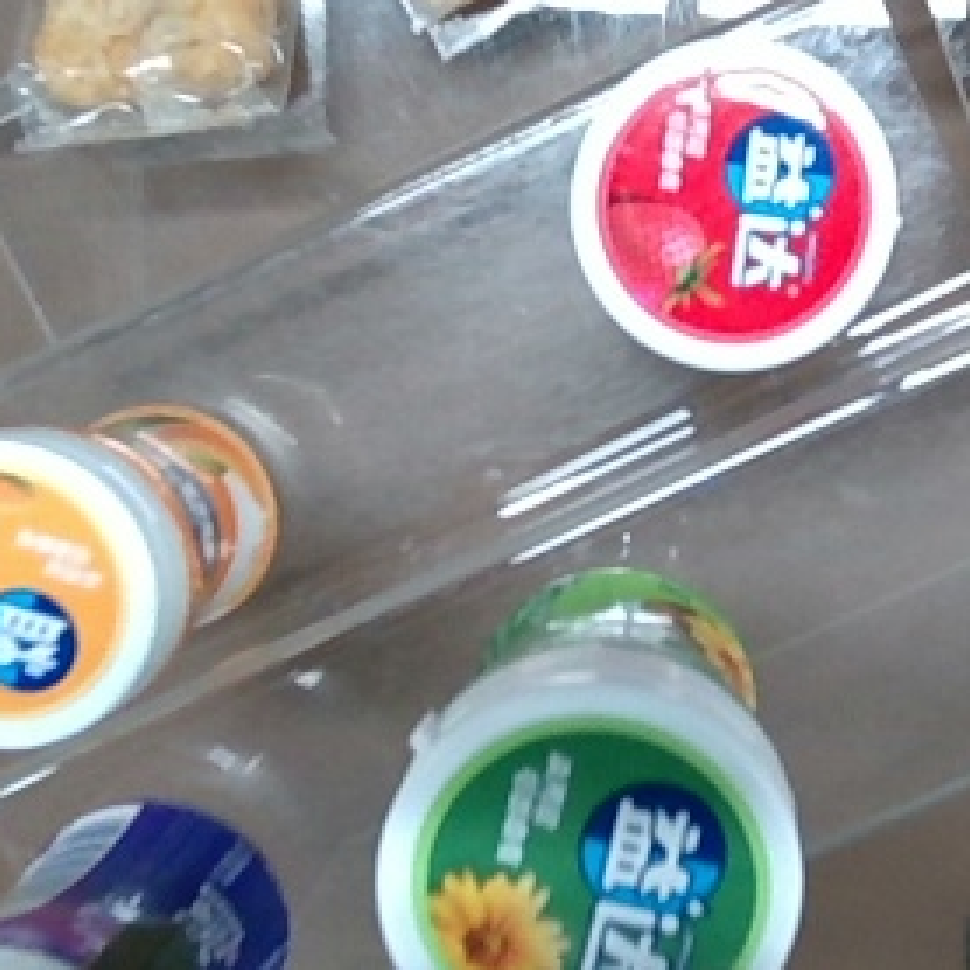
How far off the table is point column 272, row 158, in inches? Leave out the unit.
0.0
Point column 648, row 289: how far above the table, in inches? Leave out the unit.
6.7
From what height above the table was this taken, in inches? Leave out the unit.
15.6
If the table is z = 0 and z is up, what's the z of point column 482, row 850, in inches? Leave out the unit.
9.2
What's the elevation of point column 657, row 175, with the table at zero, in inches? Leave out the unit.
6.7
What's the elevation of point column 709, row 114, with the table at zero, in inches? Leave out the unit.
6.7
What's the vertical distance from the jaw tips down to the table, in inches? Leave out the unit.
9.8
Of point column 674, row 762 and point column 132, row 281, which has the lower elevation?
point column 132, row 281
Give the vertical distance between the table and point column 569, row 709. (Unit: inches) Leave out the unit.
9.2
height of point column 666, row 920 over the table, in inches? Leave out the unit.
9.2
